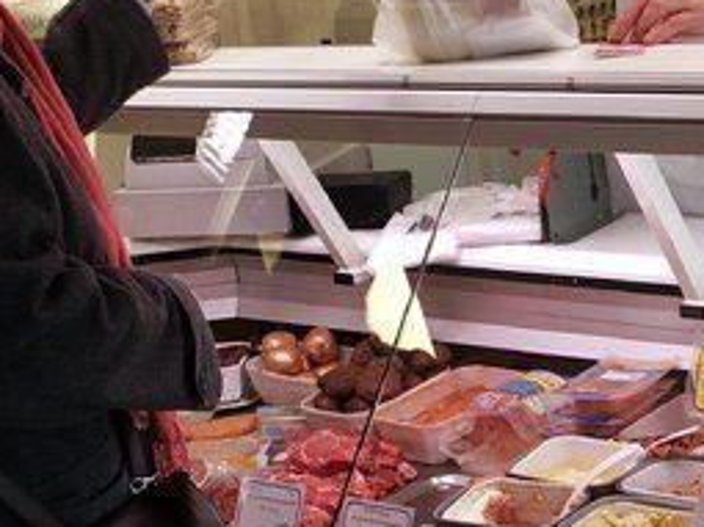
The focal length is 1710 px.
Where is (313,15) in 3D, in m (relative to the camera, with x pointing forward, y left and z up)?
(8.75, 0.19, 1.26)

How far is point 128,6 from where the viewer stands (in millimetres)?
2601

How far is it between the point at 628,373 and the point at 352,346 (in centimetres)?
56

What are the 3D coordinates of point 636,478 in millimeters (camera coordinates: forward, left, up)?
(2739, -456, -348)

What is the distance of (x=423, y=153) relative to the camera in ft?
9.48

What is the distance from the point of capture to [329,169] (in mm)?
3201

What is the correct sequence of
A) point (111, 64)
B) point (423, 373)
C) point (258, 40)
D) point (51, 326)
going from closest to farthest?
1. point (51, 326)
2. point (111, 64)
3. point (423, 373)
4. point (258, 40)

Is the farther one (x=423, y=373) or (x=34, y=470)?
(x=423, y=373)

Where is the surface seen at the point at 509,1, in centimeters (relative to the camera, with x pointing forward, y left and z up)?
(265, -24, 41)

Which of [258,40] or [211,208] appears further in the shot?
[258,40]

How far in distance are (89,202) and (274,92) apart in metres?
0.81

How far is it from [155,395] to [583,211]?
4.38 feet

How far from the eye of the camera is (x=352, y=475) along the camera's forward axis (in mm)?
2628

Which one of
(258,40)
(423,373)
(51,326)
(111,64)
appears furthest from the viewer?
(258,40)

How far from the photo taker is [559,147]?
2.49 metres

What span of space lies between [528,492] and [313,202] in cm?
75

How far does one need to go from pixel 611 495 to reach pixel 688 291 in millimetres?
399

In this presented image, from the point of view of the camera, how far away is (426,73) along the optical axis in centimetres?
262

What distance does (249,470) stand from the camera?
3.04 meters

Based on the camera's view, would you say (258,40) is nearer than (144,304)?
No

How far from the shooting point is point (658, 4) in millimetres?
2823

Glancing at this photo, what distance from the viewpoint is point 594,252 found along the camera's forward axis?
10.2ft

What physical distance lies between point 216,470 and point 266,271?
0.50m
